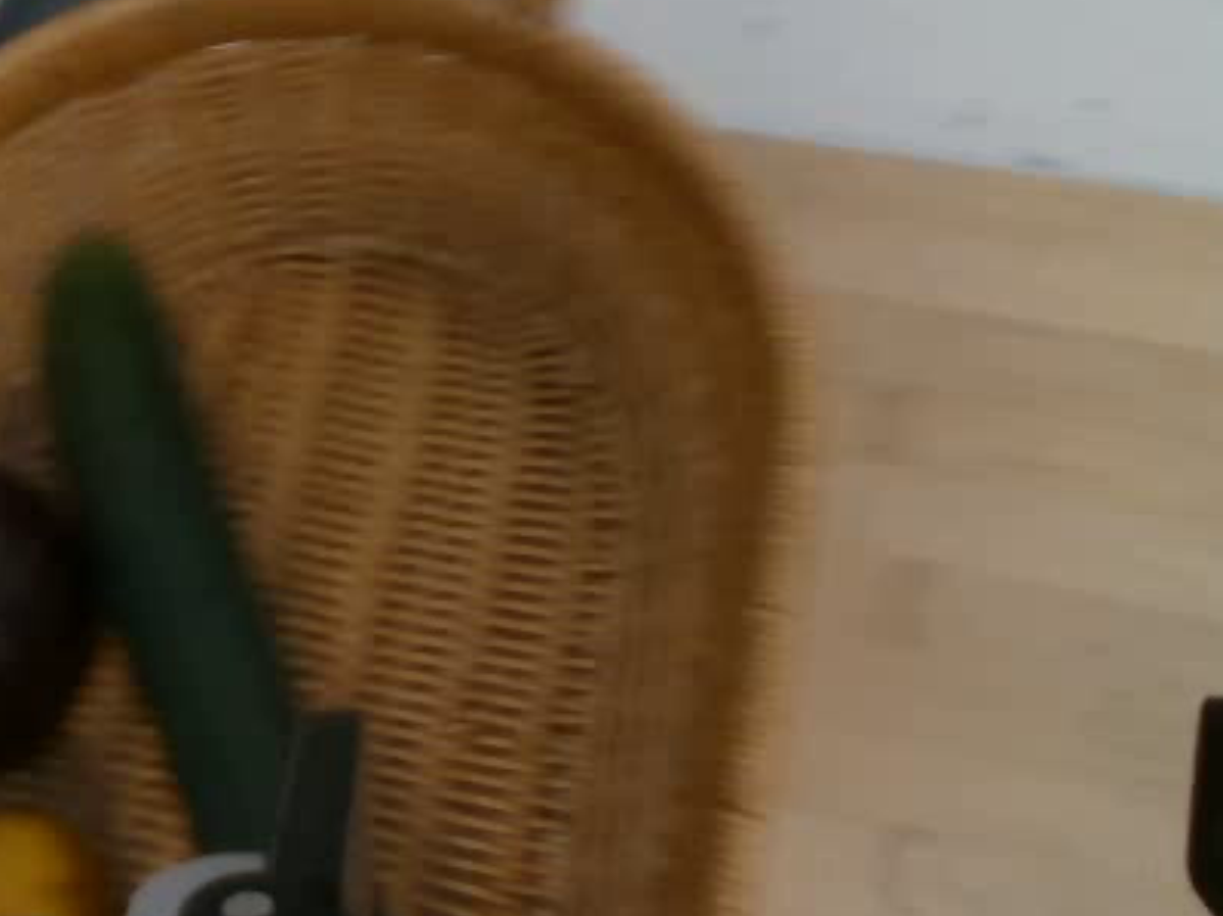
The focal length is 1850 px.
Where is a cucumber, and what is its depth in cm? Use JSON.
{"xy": [182, 595], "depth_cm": 44.0}
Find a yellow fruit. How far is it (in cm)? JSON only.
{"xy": [4, 868], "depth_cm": 42.8}
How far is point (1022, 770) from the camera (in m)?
0.450
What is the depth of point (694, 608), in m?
0.464
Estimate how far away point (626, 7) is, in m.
0.572
